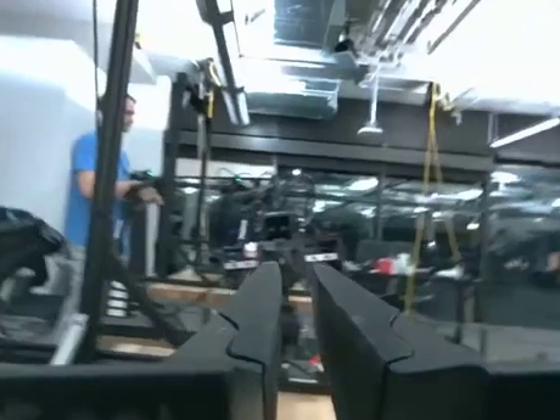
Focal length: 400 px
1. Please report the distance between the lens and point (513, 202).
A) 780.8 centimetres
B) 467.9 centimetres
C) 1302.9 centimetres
B) 467.9 centimetres
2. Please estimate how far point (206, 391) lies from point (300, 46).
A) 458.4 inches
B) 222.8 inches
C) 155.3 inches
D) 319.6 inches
C) 155.3 inches
